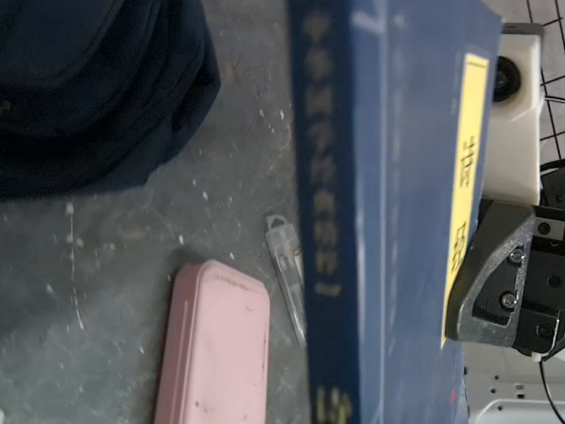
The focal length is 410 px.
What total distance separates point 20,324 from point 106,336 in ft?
0.16

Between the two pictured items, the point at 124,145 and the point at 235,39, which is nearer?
the point at 124,145

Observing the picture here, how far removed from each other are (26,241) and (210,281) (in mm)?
112

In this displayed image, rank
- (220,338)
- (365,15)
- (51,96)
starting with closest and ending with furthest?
1. (365,15)
2. (51,96)
3. (220,338)

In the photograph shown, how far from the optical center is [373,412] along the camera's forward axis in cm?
6.5

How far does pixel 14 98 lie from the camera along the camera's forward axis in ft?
0.73

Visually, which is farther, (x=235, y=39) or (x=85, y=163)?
(x=235, y=39)

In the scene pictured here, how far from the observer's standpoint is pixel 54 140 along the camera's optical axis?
24.8 centimetres

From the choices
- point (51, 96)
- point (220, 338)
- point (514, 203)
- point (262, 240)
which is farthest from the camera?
point (262, 240)

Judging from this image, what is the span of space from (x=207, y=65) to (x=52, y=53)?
109mm

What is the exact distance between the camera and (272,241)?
0.46 metres

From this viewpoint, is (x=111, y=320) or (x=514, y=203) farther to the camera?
(x=111, y=320)

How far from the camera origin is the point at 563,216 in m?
0.17

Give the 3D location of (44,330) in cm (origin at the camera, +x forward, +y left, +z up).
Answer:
(26.4, 12.6, -6.2)

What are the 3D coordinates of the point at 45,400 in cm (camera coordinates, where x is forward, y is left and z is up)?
(25.5, 12.3, -9.7)

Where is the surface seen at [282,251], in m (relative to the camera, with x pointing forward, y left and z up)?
(0.464, -0.005, -0.041)

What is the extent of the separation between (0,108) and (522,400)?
1.516 feet

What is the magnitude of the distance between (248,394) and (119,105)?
21.2 centimetres

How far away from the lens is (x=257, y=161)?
47.6cm

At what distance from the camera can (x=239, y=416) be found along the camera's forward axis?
321 mm

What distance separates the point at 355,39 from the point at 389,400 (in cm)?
5.7

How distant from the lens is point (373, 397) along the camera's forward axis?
0.07 m

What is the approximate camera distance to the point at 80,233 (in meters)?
0.29
